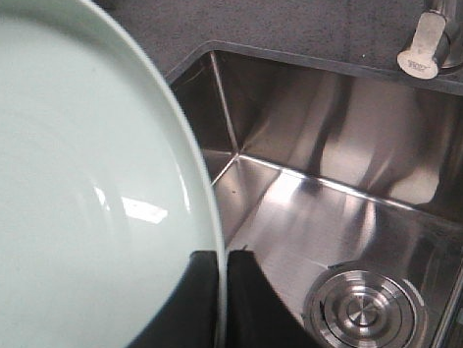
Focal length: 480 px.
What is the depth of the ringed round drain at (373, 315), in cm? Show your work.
Physical size ~ 11.8 cm
Endpoints: (308, 308), (415, 321)
Size in the image = sqrt((415 - 308)**2 + (321 - 308)**2) = 108 px
Depth = focal length * physical size / size in the image = 480 * 11.8 / 108 = 52.4 cm
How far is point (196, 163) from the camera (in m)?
0.133
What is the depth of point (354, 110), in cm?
59.3
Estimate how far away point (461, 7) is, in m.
0.474
